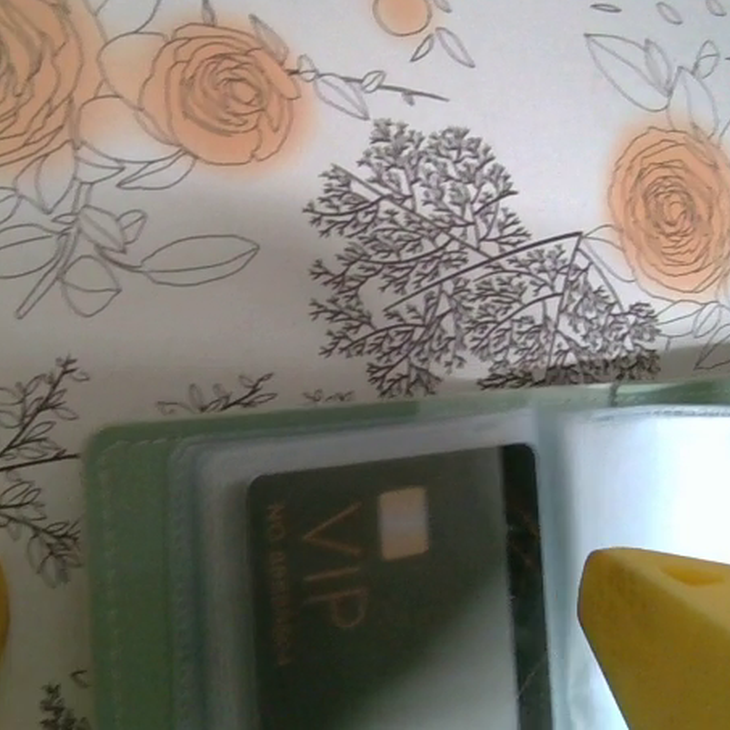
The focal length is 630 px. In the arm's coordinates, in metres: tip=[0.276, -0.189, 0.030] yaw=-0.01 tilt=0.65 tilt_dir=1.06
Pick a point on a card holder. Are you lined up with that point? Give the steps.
Card holder: pixel (131, 601)
Where the gripper would land if lowered straight down: (283, 551)
Gap right in the picture ≈ -0.026 m
Gap up in the picture ≈ -0.005 m
Picture right, in the arm's axes = (cos(yaw), sin(yaw)) = (cos(-0.01), sin(-0.01)) = (1.000, -0.010)
Picture up, in the arm's axes = (-sin(yaw), cos(yaw)) = (0.010, 1.000)
Move = gap right * picture right + gap up * picture up = -0.026 * (1.000, -0.010) + (-0.005) * (0.010, 1.000) = (-0.026, -0.005) m
Target = tip + move = (0.276, -0.189) + (-0.026, -0.005) = (0.250, -0.194) m
Distance to move = sqrt((-0.026)^2 + (-0.005)^2) = 0.026 m
Lined up (within 0.02 m)? 0.026 >= 0.02, so no
